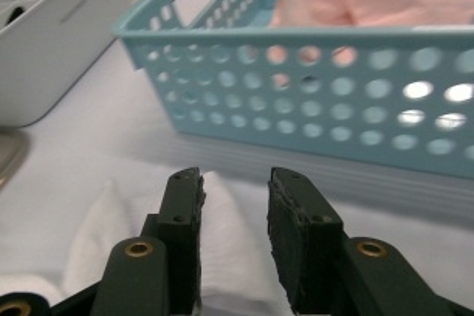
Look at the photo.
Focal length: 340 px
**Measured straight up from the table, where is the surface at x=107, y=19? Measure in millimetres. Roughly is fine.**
25 mm

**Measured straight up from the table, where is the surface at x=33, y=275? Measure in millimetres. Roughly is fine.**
0 mm

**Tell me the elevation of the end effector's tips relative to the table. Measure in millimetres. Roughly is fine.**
66 mm

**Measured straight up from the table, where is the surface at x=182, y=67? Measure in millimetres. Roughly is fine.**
60 mm

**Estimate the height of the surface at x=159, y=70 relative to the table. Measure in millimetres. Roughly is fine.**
57 mm

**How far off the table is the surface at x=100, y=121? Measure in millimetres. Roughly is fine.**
0 mm

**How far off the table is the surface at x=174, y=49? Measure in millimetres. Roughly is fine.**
71 mm

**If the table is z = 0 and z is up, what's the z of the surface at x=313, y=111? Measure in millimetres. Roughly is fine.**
36 mm

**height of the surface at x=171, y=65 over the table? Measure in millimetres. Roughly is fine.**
61 mm

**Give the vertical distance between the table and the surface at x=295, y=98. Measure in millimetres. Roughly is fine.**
44 mm

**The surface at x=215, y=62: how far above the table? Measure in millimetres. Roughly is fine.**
64 mm

